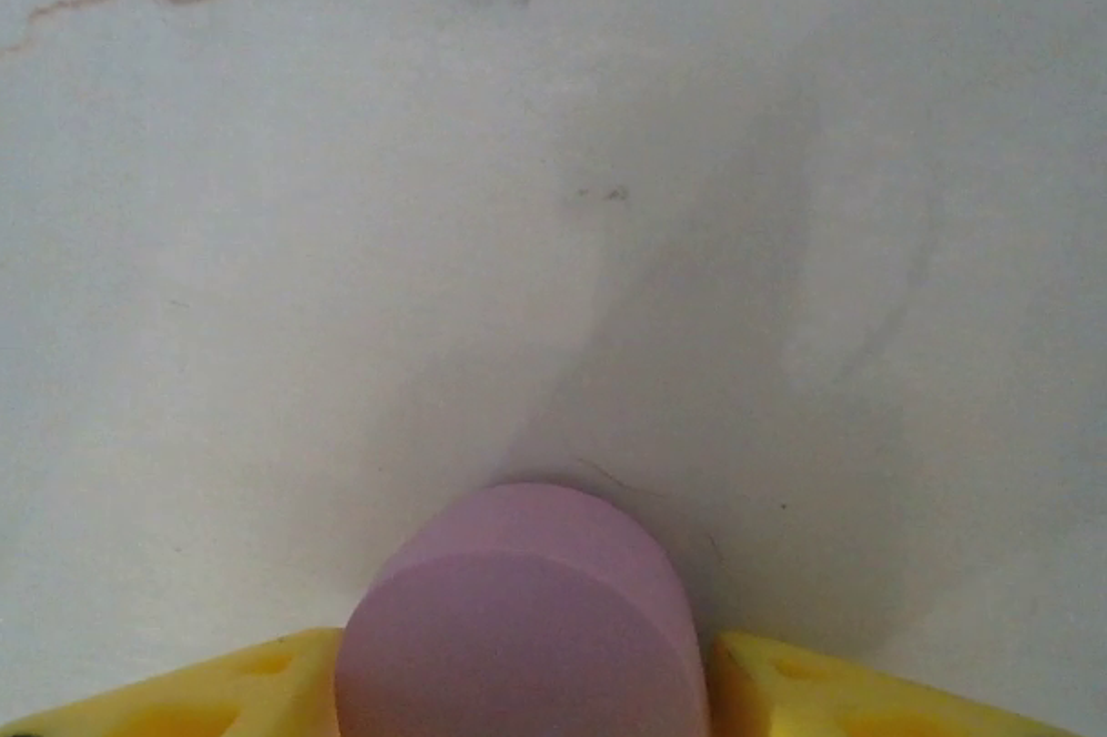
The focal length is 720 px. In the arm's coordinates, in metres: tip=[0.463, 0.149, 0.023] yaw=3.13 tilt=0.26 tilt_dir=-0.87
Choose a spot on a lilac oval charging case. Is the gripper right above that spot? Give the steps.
Lilac oval charging case: at (521, 690)
Where the gripper would land: (531, 663)
Offset right in the picture ≈ 0.003 m
Offset up in the picture ≈ 0.011 m (measured parallel to the ground, though from here the point appears below the landing spot)
Picture right, in the arm's axes = (cos(yaw), sin(yaw)) = (cos(3.13), sin(3.13)) = (-1.000, 0.012)
Picture up, in the arm's axes = (-sin(yaw), cos(yaw)) = (-0.012, -1.000)
Move = offset right × picture right + offset up × picture up = 0.003 × (-1.000, 0.012) + 0.011 × (-0.012, -1.000) = (-0.003, -0.011) m
Target = tip + move = (0.463, 0.149) + (-0.003, -0.011) = (0.460, 0.138) m
Distance to move = √((-0.003)² + (-0.011)²) = 0.011 m
Lined up (within 0.02 m)? 0.011 < 0.02, so yes
